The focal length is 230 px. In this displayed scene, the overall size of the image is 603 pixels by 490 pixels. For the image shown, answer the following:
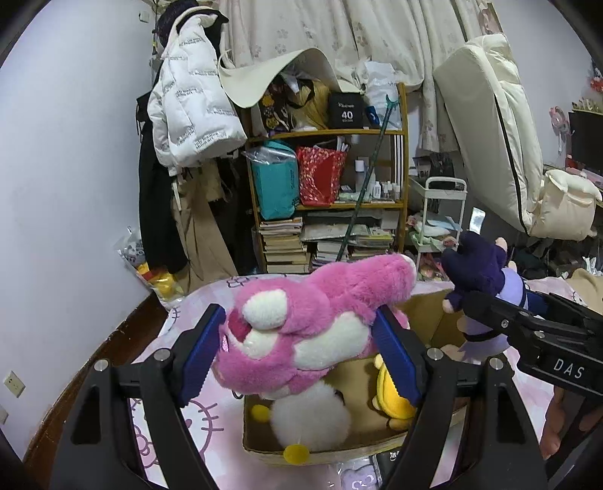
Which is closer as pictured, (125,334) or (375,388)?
(375,388)

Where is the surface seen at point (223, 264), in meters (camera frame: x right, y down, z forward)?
(-0.351, 0.090, 1.053)

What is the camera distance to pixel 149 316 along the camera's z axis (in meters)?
1.01

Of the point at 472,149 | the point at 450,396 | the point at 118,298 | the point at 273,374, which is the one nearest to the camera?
the point at 450,396

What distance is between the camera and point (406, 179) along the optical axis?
87.7 centimetres

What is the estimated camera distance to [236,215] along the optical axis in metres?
1.11

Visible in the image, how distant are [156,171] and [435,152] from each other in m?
1.28

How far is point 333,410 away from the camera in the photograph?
0.13 m

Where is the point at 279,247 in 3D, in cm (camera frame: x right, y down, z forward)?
(-9.0, 1.1, 108.5)

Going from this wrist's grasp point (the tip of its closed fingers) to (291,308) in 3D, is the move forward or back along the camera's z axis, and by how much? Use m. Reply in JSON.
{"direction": "back", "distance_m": 0.038}

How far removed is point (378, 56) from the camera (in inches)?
32.21

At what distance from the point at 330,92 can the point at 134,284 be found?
1.28m

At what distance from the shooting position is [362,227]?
42.55 inches

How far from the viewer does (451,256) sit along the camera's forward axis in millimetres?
132

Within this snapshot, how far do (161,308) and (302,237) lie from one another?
34.19 inches

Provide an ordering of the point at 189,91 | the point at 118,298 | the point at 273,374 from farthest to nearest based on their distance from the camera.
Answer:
the point at 118,298
the point at 189,91
the point at 273,374

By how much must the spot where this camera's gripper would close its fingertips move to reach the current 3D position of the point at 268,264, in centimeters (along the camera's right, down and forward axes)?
(-14.5, 5.8, 101.1)

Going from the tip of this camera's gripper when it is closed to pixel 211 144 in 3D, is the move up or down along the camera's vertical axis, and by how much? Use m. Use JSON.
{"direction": "up", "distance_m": 0.335}

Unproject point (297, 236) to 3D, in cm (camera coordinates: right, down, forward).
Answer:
(-0.2, -4.1, 106.5)

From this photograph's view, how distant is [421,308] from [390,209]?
865 mm

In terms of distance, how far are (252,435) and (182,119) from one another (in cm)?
77.1

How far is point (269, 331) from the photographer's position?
0.304ft

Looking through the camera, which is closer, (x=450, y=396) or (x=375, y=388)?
(x=450, y=396)

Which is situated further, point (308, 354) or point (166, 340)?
point (166, 340)

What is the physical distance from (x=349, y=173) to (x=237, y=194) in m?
0.57

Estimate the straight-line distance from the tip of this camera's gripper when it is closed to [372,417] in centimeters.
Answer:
19.9

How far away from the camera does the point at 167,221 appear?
2.800 feet
